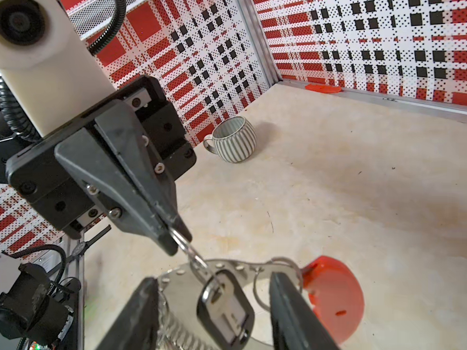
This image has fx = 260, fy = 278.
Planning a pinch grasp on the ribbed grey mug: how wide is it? About 10.1 centimetres
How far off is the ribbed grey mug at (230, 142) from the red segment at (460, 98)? About 42.9 centimetres
